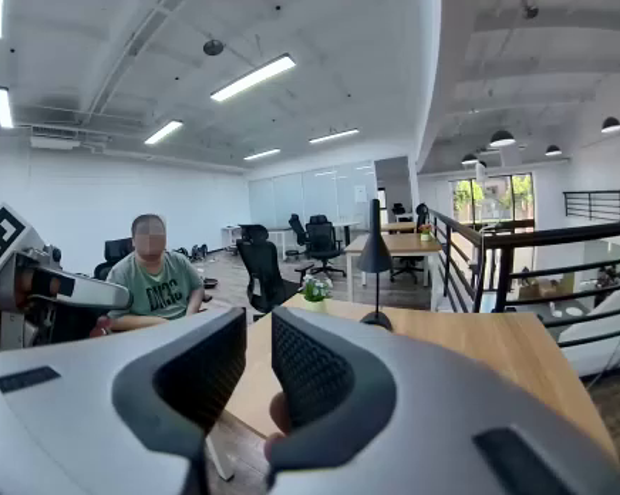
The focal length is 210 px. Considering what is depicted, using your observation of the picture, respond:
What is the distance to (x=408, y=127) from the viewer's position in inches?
189.90

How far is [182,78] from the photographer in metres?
2.385

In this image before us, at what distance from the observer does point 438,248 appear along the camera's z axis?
2137mm

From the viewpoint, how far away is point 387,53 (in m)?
2.638

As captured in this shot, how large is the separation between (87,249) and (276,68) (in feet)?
15.764

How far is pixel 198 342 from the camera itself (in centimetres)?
7.2

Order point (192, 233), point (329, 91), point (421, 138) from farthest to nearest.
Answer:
point (192, 233)
point (329, 91)
point (421, 138)

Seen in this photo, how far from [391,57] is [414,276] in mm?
3589

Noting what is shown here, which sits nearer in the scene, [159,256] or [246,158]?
[159,256]

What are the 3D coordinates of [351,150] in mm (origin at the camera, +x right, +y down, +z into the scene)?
(1206, -2559, 5412)

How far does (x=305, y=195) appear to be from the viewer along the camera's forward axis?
6.026 metres

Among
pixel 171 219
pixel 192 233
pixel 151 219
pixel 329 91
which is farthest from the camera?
pixel 192 233

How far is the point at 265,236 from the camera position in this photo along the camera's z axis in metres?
1.763

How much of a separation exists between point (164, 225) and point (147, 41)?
2414 mm

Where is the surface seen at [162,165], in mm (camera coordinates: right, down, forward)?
(-3783, -2039, 4391)

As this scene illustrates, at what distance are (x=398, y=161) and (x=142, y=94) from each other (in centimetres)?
609.2

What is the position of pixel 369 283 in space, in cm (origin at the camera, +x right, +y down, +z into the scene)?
(92.6, 57.4, 344.5)

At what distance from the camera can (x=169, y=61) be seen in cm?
190.5

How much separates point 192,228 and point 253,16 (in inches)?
201.19

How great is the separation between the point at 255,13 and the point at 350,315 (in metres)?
3.138

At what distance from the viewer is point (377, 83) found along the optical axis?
11.812ft

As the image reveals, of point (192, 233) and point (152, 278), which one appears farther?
point (192, 233)

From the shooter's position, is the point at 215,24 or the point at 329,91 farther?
the point at 329,91
